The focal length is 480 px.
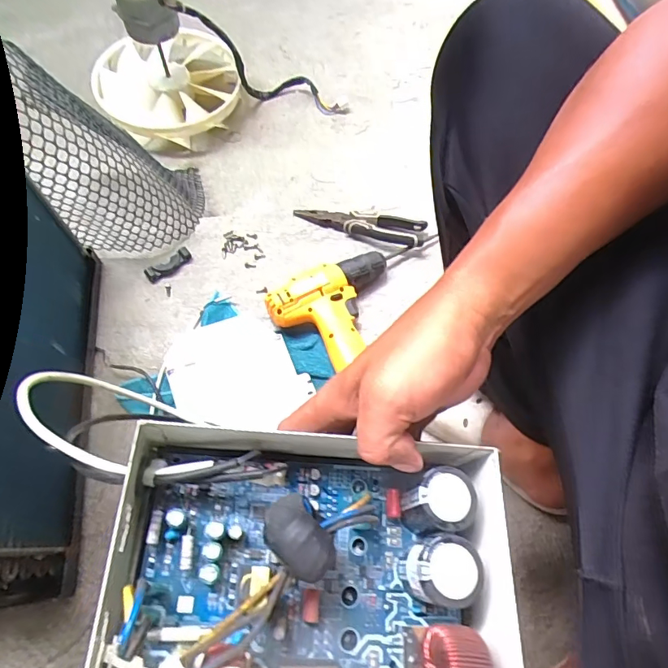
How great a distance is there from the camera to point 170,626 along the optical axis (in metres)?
0.247

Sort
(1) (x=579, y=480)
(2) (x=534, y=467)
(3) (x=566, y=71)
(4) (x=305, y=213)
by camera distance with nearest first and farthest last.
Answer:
(1) (x=579, y=480) < (3) (x=566, y=71) < (2) (x=534, y=467) < (4) (x=305, y=213)

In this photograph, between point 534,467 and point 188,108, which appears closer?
point 534,467

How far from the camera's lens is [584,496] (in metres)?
0.314

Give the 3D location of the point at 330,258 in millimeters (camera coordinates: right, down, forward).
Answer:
(-6, -114, 724)

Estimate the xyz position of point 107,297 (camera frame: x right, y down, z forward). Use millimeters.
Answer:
(-334, -53, 702)

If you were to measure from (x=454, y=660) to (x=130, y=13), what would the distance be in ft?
3.305

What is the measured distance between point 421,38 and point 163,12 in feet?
1.814

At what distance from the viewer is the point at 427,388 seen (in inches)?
9.34

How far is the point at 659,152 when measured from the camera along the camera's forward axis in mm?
264

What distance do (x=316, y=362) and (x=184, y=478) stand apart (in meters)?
0.397

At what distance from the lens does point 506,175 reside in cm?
38.5

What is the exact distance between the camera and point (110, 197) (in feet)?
2.048

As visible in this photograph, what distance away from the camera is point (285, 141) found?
0.954 metres

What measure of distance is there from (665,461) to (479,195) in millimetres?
231

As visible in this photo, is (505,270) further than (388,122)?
No

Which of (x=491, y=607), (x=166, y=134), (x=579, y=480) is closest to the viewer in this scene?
(x=491, y=607)

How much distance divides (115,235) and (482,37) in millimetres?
538

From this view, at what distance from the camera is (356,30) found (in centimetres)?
103.9

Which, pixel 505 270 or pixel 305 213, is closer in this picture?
pixel 505 270

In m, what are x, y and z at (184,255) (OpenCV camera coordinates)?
(-0.224, -0.117, 0.711)

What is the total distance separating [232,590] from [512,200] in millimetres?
270

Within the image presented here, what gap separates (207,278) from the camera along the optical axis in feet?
2.337
